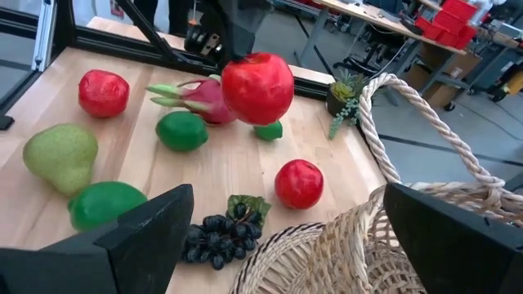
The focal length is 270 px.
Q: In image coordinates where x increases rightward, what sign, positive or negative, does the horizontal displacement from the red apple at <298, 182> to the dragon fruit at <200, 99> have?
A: Negative
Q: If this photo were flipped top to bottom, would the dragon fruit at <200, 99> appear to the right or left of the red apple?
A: Left
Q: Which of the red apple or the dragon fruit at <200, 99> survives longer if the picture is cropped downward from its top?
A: The red apple
